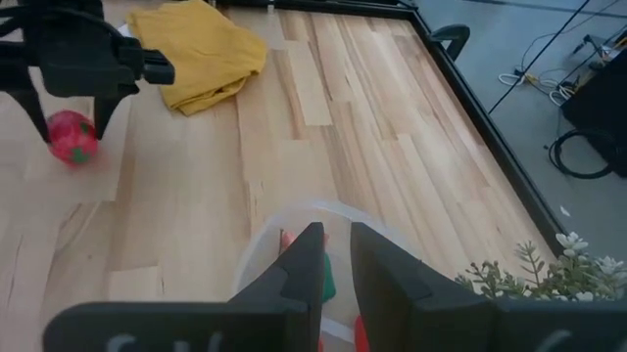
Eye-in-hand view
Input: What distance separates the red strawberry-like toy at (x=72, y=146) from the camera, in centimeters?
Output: 32.7 cm
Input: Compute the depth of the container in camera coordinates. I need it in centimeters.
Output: 34.4 cm
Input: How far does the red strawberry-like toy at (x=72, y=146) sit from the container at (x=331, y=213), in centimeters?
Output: 27.7 cm
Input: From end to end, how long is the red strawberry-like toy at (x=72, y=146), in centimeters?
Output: 5.8 cm
